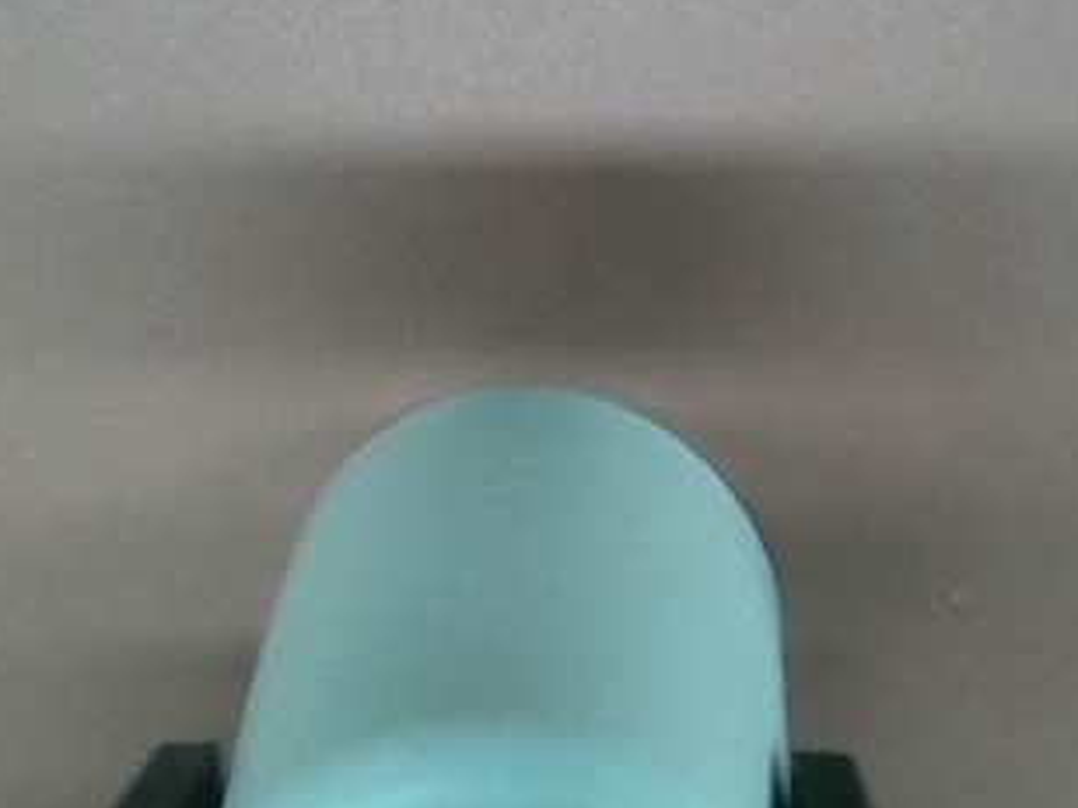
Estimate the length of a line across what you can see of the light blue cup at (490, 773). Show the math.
True size ≈ 5.6 cm
Edge pixels: (232, 773), (782, 773)
Size in pixels = 782 - 232 = 550 px
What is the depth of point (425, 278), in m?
0.188
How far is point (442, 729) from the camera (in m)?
0.125
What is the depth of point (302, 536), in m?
0.196
